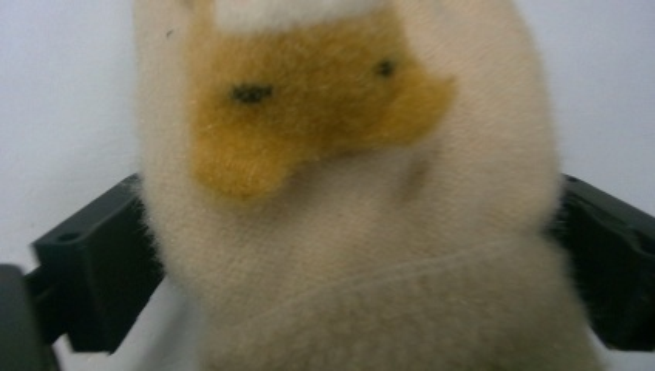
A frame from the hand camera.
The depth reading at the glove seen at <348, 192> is 8.0 centimetres.
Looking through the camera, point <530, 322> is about 7.4 centimetres away.
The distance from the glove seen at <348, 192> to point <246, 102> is 3.1 centimetres.
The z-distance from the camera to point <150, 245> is 7.8 centimetres.
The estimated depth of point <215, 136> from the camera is 7.6 centimetres.
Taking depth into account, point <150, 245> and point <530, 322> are 8.8 centimetres apart.
